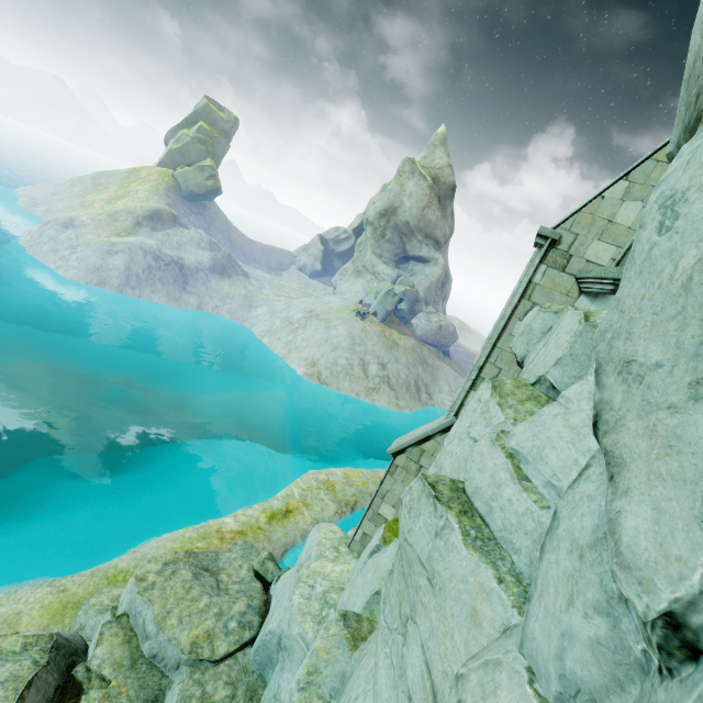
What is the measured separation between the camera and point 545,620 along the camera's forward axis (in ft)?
4.07

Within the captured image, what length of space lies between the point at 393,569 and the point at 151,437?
92.0ft

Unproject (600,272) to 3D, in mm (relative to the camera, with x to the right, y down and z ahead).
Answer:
(4460, -1408, 6301)

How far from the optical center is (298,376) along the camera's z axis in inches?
1377

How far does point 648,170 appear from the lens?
6.87 meters

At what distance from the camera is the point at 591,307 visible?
6637 mm

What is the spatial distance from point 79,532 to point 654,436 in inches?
759

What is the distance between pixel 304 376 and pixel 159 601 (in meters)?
27.0

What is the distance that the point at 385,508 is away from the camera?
397 inches

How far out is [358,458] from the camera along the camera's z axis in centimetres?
2839

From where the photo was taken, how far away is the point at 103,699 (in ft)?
22.4

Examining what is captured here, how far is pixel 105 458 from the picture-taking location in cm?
2211

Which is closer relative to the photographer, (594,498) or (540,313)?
(594,498)

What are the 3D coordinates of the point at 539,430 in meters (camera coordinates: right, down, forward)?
(1.34, 0.56, 2.50)

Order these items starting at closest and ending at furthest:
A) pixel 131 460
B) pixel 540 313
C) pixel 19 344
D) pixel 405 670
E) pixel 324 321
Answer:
pixel 405 670
pixel 540 313
pixel 131 460
pixel 19 344
pixel 324 321

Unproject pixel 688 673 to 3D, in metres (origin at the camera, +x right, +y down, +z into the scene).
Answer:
(0.73, 0.70, 0.76)

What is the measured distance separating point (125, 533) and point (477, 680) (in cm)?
1804

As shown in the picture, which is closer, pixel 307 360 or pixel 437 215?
pixel 307 360

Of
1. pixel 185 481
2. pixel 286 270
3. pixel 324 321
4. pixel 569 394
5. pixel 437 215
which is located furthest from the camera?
pixel 286 270

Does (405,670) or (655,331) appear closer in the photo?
(655,331)

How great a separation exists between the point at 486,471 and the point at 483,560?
68 centimetres

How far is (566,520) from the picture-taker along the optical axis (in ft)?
4.24

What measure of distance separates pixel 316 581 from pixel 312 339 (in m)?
30.9
